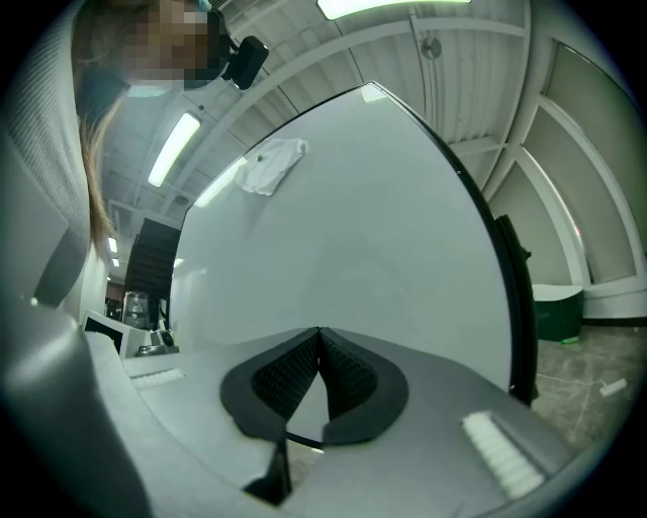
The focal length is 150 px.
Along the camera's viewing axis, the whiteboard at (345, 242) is 225 mm out.
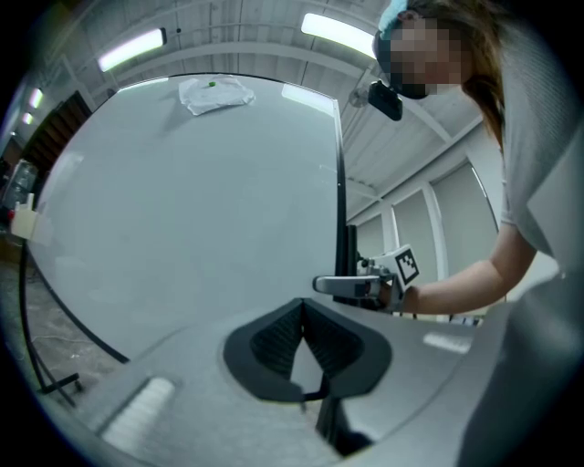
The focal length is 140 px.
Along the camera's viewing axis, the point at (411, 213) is 1841 mm out.
